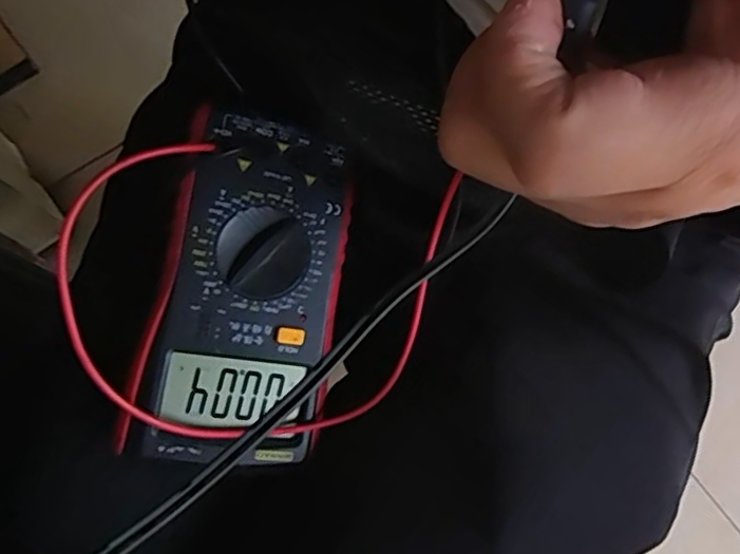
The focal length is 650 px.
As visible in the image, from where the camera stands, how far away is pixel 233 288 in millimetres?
301

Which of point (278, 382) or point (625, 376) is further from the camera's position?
point (278, 382)

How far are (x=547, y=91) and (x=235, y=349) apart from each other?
0.706 feet

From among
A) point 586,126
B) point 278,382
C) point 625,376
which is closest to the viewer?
point 586,126

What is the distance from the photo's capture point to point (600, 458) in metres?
0.275

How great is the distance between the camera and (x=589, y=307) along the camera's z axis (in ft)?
0.933

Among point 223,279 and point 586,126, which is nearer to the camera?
point 586,126

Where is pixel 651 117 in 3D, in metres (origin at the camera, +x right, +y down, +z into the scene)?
(0.054, -0.031, 0.121)

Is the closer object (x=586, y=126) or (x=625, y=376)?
(x=586, y=126)

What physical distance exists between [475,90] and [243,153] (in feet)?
0.604

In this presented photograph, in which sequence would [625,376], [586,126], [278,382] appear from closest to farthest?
[586,126]
[625,376]
[278,382]

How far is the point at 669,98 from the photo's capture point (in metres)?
0.120

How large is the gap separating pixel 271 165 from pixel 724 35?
0.708 ft

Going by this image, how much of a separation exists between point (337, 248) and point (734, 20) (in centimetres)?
21.6

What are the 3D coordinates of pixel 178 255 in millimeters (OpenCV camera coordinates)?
(-84, -10, 295)

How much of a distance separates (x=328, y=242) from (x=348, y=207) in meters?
0.020

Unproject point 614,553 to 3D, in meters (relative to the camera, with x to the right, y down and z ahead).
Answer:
(0.110, 0.125, 0.290)

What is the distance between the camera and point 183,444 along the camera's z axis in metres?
0.294

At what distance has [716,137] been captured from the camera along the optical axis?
12.1cm

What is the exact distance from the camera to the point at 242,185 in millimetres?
303

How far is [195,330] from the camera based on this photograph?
29.7cm

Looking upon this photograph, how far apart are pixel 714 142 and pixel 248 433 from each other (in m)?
0.241

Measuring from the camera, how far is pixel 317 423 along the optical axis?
0.315 metres
